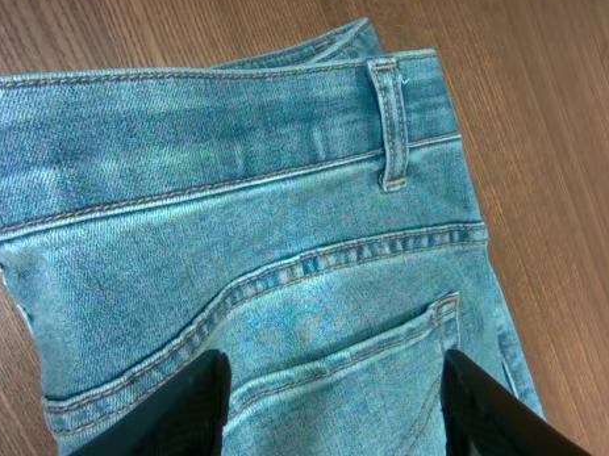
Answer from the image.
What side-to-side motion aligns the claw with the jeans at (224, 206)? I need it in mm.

48 mm to the left.

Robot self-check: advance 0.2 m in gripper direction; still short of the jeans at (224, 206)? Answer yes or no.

No.

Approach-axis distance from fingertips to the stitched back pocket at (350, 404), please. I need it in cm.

7.5 cm.

